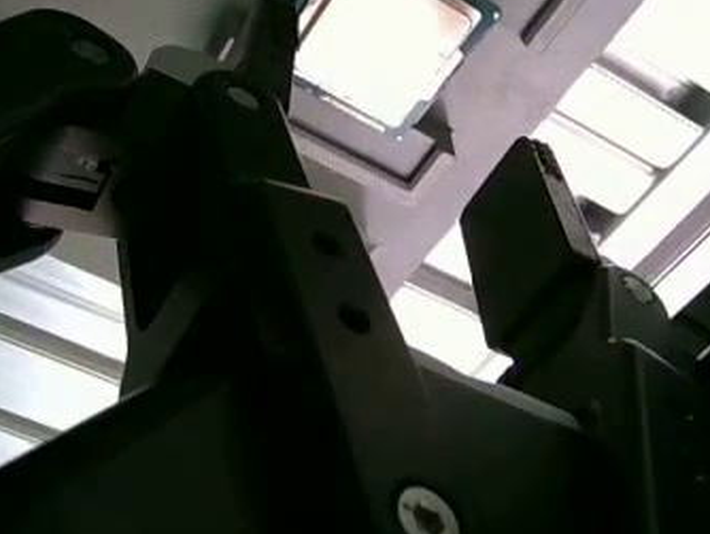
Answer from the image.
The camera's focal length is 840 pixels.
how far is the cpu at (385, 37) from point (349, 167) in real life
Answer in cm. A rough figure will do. 3
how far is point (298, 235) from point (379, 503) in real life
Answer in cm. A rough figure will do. 3
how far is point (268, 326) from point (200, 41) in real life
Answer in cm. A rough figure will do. 12
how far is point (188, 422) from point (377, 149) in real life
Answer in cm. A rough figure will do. 13
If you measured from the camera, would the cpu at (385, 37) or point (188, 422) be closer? point (188, 422)
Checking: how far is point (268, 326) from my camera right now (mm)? 82
